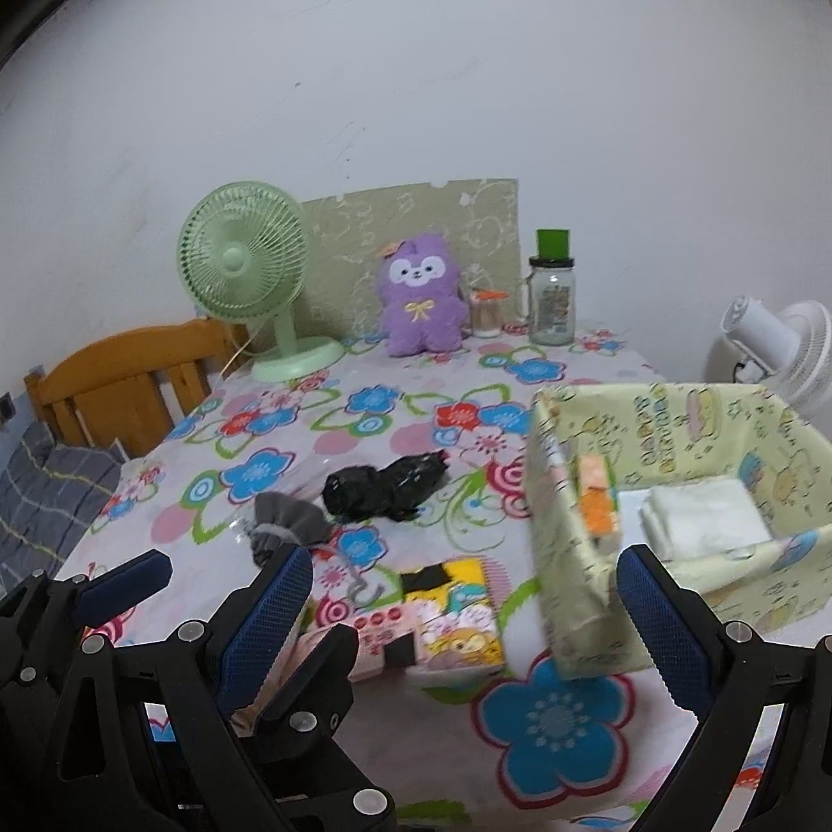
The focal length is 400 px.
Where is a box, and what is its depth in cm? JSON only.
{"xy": [656, 434], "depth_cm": 26.4}
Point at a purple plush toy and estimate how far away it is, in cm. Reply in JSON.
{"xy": [418, 276], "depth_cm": 59.4}
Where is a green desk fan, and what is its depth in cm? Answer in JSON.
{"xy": [244, 246], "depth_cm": 42.9}
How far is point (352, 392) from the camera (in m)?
0.52
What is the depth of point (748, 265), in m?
0.65
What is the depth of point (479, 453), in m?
0.37
